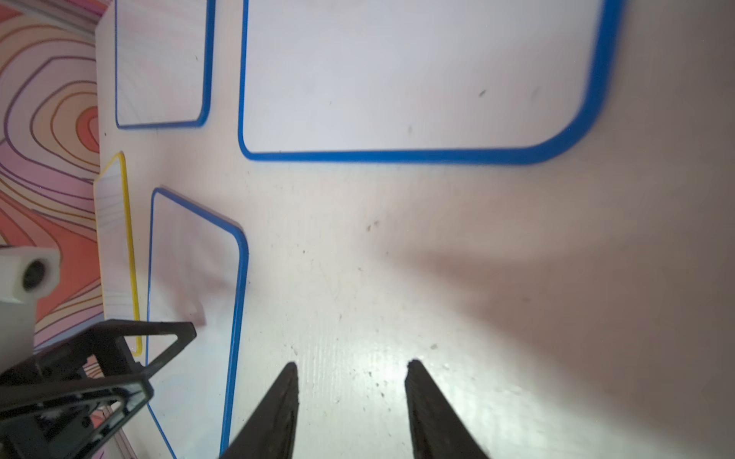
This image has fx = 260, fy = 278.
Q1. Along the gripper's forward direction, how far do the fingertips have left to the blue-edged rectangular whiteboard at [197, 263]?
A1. Looks like 16.4 centimetres.

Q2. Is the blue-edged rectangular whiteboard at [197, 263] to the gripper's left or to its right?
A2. Confirmed: left.

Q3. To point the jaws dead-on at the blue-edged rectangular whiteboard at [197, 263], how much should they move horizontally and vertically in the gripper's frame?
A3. Move 16.8 centimetres left and 6.3 centimetres down.

